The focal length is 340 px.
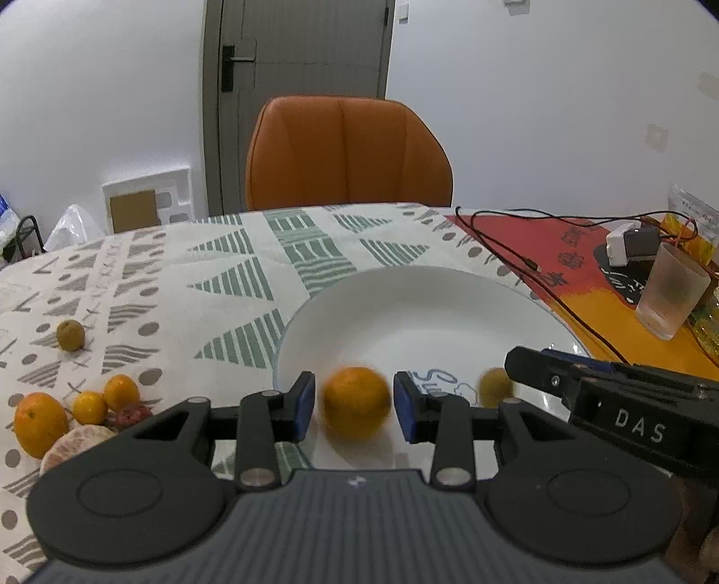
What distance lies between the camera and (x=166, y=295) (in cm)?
25.3

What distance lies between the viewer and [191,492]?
0.165 feet

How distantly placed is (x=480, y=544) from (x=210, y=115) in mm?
1616

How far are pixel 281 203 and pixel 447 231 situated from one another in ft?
1.07

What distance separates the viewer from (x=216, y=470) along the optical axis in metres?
0.15

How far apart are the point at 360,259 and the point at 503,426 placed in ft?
0.86

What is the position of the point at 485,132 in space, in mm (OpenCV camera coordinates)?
(425, -549, 939)

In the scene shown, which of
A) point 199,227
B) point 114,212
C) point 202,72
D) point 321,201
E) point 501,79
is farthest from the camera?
point 114,212

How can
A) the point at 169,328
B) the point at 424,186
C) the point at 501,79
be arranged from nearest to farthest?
the point at 169,328, the point at 424,186, the point at 501,79

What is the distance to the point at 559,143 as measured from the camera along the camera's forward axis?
69.2cm

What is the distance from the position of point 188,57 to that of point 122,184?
652mm

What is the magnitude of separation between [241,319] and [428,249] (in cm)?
21.7

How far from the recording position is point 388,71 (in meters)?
1.37

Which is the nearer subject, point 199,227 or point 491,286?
point 491,286

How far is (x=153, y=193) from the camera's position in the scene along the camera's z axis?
1277 millimetres

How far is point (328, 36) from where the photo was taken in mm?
1189

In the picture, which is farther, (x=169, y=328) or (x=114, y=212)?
(x=114, y=212)

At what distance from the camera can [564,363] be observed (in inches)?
5.15

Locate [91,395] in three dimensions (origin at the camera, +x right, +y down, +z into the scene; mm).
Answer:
(-161, 59, 150)

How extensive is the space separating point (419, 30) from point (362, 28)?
31.2 centimetres

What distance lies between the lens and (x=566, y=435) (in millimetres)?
69

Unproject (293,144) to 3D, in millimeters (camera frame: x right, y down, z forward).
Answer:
(-122, -301, 592)

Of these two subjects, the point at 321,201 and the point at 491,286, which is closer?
the point at 491,286
